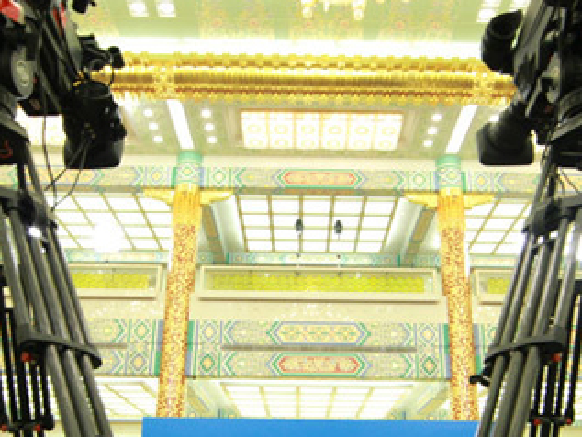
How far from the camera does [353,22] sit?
8.79 metres

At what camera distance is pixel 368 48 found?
915 cm

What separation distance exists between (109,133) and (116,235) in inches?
478

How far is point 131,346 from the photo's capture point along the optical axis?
32.0ft

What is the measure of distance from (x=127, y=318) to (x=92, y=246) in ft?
14.0

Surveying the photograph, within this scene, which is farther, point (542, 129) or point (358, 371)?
point (358, 371)

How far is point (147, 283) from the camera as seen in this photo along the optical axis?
12.4 m

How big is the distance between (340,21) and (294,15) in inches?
22.4

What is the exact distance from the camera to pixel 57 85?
57.8 inches

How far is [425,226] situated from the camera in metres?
13.0

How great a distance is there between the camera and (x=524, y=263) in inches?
46.8

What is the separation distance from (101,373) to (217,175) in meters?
3.47

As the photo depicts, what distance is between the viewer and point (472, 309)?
10.6 m

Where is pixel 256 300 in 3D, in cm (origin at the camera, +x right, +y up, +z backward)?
(-51, -127, -1025)

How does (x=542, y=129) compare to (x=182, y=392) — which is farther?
(x=182, y=392)

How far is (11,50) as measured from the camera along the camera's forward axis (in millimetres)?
1247

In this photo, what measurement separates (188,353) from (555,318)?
9.14m

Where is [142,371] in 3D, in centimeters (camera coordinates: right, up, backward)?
(-209, -221, -958)

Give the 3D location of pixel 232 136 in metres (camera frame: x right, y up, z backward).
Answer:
(-0.89, 1.18, -10.85)

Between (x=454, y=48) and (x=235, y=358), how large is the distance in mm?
5115

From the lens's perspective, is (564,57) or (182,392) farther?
(182,392)
